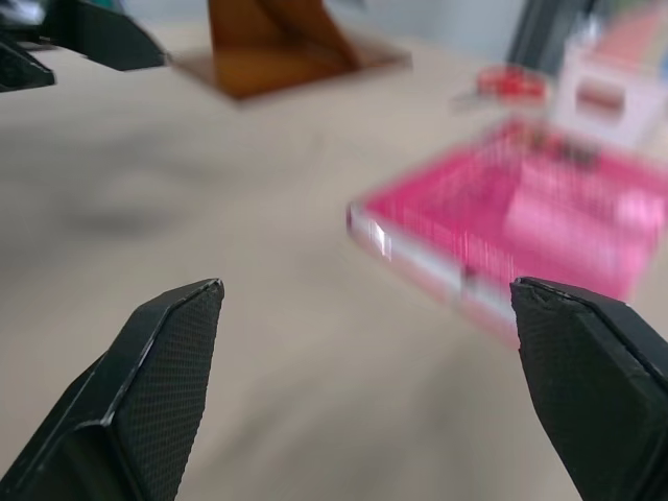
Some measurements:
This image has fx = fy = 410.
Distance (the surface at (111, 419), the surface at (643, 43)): 463mm.
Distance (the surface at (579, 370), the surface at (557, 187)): 257mm.
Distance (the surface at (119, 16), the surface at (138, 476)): 231mm.
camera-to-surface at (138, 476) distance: 60mm.
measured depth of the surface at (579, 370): 71mm.
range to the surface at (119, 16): 210mm.
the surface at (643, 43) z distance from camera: 347mm.
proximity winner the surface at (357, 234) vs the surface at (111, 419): The surface at (111, 419).
